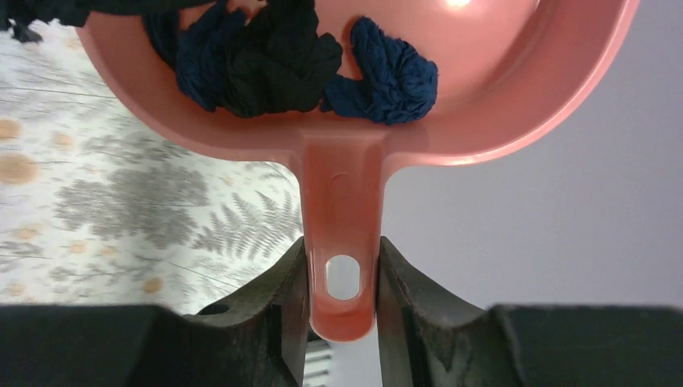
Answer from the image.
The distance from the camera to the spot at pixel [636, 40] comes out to 241 millimetres.
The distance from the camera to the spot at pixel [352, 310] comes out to 131 millimetres.
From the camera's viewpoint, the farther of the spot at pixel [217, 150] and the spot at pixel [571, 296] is the spot at pixel [571, 296].
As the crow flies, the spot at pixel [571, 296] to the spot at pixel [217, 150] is 290 millimetres.
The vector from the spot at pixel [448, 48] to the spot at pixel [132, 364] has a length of 115 millimetres.
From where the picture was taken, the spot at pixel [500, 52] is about 111 millimetres away.
